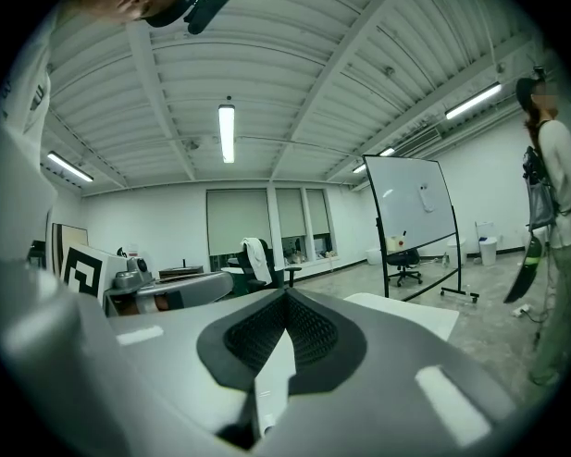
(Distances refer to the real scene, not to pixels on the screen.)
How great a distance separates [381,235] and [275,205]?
2973mm

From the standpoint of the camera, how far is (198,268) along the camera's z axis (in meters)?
2.492

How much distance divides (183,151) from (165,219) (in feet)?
5.807

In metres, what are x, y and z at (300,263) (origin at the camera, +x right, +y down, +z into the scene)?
(0.392, 0.927, 3.683)

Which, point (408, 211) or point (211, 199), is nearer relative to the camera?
point (408, 211)

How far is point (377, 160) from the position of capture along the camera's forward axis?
1.056m

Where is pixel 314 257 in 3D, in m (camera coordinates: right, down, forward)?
(0.788, 0.808, 3.798)

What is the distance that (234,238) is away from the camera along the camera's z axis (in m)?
3.364

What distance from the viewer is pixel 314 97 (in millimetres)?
1318

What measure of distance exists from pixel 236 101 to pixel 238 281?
2911 mm

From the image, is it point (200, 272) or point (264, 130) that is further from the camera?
point (200, 272)

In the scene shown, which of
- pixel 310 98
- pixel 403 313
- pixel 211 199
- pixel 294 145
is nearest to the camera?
pixel 403 313

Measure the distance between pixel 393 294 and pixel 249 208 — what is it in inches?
140.09

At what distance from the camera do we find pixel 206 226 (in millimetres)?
3151

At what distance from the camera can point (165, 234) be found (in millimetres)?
2763

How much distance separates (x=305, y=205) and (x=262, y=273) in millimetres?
2700

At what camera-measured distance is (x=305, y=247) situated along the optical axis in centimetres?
400.9

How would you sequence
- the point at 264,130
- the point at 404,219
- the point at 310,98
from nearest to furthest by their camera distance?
the point at 404,219 < the point at 310,98 < the point at 264,130

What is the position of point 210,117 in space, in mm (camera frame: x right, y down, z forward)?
(-1086, -1581, 1536)

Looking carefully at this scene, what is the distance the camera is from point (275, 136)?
2.217 m

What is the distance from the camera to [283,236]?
3727 mm

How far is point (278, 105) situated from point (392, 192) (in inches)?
72.40

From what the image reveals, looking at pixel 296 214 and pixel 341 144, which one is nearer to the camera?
pixel 341 144
